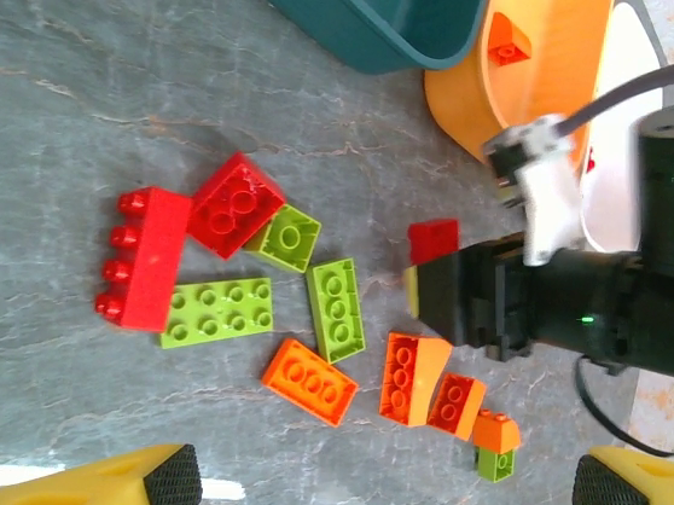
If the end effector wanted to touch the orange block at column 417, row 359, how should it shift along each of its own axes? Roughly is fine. right: 0.02 m, down: 0.12 m and forward: 0.21 m
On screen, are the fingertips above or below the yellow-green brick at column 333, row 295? below
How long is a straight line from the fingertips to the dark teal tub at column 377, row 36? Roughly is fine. approx. 0.24 m
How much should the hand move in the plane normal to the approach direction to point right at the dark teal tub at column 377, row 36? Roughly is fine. left: 0.01 m and up: 0.08 m
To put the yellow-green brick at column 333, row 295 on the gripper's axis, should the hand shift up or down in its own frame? down
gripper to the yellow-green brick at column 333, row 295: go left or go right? left
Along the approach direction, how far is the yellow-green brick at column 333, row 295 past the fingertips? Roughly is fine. approx. 0.20 m
